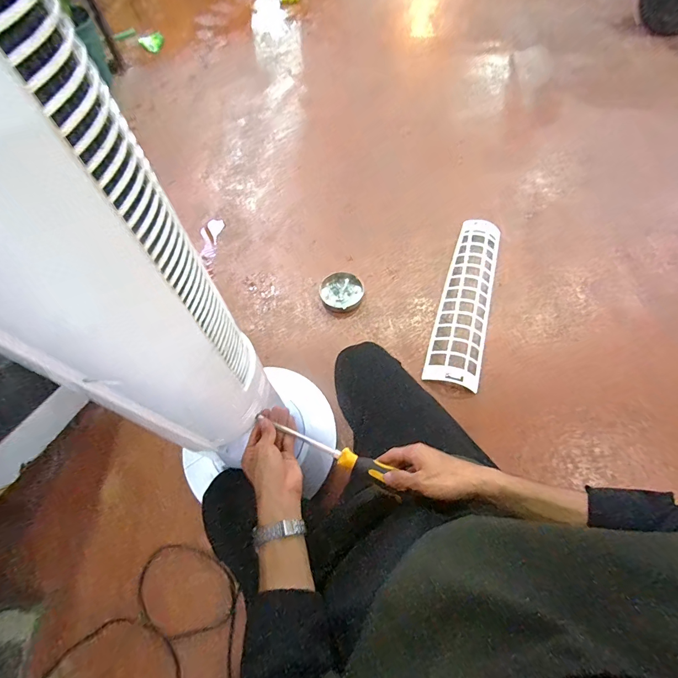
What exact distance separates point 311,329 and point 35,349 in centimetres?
72.3

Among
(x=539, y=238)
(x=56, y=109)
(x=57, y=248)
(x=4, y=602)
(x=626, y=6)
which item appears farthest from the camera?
(x=626, y=6)

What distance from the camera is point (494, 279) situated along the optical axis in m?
1.03

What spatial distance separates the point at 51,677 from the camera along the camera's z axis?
66.9 centimetres

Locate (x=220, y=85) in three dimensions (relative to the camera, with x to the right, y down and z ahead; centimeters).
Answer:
(-47.4, -100.9, 146.2)

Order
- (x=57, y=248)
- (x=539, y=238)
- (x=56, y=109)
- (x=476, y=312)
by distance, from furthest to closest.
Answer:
(x=539, y=238), (x=476, y=312), (x=57, y=248), (x=56, y=109)

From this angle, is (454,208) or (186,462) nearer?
(186,462)

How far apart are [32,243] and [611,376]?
1093mm

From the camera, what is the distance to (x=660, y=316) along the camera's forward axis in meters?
0.97

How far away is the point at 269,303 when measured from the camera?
3.373 ft

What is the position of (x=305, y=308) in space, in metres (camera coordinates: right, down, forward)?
(-0.094, -0.083, 1.011)

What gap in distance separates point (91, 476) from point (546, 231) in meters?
1.33

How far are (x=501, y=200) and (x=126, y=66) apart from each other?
161.1 cm

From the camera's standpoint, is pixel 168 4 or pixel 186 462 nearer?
pixel 186 462

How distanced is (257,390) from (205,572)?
516mm

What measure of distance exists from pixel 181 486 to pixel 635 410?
1.06 metres

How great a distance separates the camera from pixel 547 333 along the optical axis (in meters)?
0.94

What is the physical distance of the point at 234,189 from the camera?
118.3cm

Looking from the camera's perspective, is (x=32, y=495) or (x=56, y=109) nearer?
(x=56, y=109)

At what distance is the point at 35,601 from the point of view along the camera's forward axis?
67.6cm

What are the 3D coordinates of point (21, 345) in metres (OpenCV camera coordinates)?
(-0.226, 0.005, 0.261)

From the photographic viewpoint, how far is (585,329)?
37.58 inches

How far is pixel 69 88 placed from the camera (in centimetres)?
17.6
